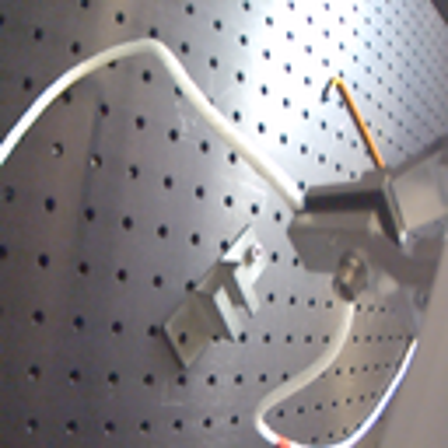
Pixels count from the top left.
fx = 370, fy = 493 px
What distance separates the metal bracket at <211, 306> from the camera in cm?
24.0 centimetres.
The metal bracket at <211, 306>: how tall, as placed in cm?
2.8 centimetres.
